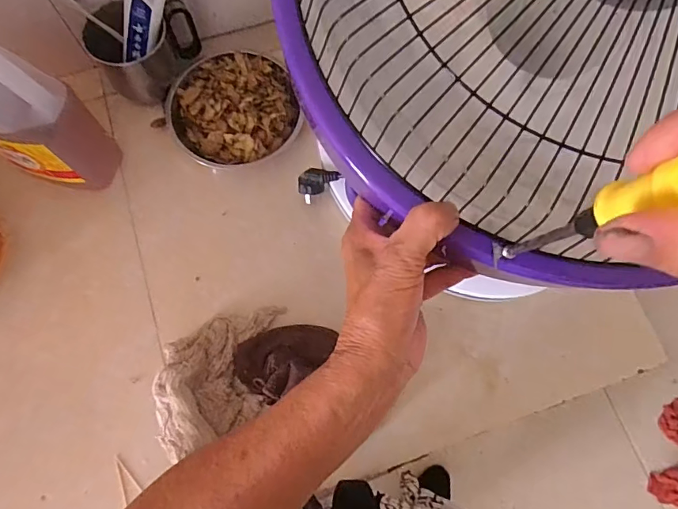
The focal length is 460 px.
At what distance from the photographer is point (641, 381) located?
124.8 cm

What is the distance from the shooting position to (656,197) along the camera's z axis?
153mm

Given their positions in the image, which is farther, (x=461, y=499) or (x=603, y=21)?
(x=461, y=499)

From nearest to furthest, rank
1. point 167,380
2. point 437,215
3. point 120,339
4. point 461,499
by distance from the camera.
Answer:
point 437,215 < point 167,380 < point 120,339 < point 461,499

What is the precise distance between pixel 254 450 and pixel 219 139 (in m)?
0.459

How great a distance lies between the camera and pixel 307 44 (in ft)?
0.928

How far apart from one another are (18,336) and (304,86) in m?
0.509

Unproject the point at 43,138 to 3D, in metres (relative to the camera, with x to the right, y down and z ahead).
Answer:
(-0.334, -0.130, 0.505)

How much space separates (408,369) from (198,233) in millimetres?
409

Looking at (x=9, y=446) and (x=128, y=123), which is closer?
(x=9, y=446)

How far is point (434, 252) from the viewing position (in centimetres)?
33.3

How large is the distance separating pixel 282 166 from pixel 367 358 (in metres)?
0.405

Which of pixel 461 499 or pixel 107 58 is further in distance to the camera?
pixel 461 499

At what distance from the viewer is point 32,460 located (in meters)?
0.547

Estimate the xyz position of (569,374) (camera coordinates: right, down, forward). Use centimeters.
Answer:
(28.3, 14.7, 57.3)

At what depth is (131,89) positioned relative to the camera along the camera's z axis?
24.27 inches

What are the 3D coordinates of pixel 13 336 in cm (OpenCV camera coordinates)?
(-40.4, 10.2, 55.6)

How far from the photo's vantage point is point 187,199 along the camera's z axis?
0.615m

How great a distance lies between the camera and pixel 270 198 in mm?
609

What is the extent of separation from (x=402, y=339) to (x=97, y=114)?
58.9 centimetres

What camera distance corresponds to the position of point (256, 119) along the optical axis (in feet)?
2.006

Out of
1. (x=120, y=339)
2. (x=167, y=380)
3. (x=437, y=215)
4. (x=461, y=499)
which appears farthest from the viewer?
(x=461, y=499)

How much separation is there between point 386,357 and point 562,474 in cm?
120.1
